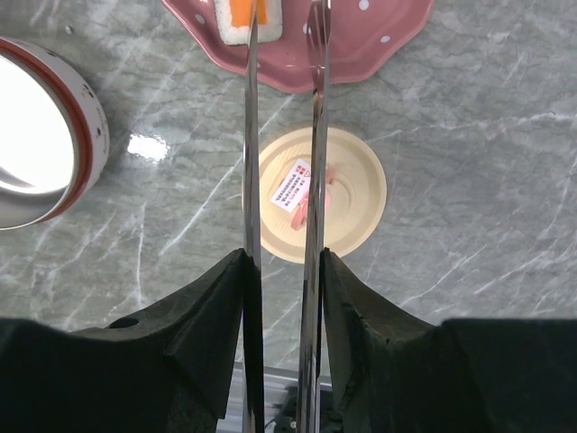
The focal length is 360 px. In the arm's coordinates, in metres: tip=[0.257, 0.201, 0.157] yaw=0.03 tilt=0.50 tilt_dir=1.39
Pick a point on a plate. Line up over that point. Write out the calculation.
Plate: pixel (371, 29)
Spot straight below the gripper: (270, 173)
Offset right in the picture ~ 0.073 m
Offset up in the picture ~ 0.100 m
Picture right, in the arm's axes = (cos(yaw), sin(yaw)) = (cos(0.03), sin(0.03)) = (1.000, 0.030)
Picture up, in the arm's axes = (-sin(yaw), cos(yaw)) = (-0.030, 1.000)
Move = offset right * picture right + offset up * picture up = 0.073 * (1.000, 0.030) + 0.100 * (-0.030, 1.000) = (0.070, 0.102) m
Goal = tip + move = (0.257, 0.201) + (0.070, 0.102) = (0.327, 0.303) m
Distance to move = sqrt(0.070**2 + 0.102**2) = 0.124 m
Lined up to begin with (within 0.02 m)? 0.124 >= 0.02, so no
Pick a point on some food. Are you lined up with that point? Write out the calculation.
Food: pixel (235, 33)
Spot straight below the gripper: (270, 173)
Offset right in the picture ~ -0.019 m
Offset up in the picture ~ 0.095 m
Picture right, in the arm's axes = (cos(yaw), sin(yaw)) = (cos(0.03), sin(0.03)) = (1.000, 0.030)
Picture up, in the arm's axes = (-sin(yaw), cos(yaw)) = (-0.030, 1.000)
Move = offset right * picture right + offset up * picture up = -0.019 * (1.000, 0.030) + 0.095 * (-0.030, 1.000) = (-0.022, 0.094) m
Goal = tip + move = (0.257, 0.201) + (-0.022, 0.094) = (0.235, 0.295) m
Distance to move = sqrt((-0.022)**2 + 0.094**2) = 0.097 m
Lined up (within 0.02 m)? 0.097 >= 0.02, so no
